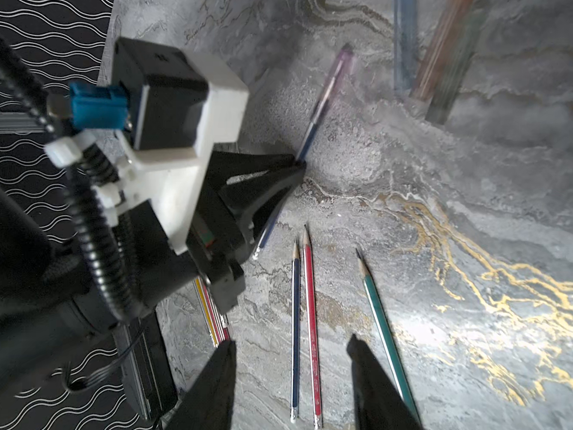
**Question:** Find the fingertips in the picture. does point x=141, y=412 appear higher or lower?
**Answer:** lower

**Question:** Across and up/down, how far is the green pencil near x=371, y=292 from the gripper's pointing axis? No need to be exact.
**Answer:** right 0.05 m, down 0.05 m

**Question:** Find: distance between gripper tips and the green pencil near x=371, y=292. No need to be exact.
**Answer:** 0.11 m

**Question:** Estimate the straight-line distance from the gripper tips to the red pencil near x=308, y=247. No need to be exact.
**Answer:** 0.15 m

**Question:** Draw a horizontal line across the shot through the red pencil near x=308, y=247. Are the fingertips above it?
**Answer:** no

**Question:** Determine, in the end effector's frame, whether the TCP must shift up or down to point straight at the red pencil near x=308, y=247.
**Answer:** down

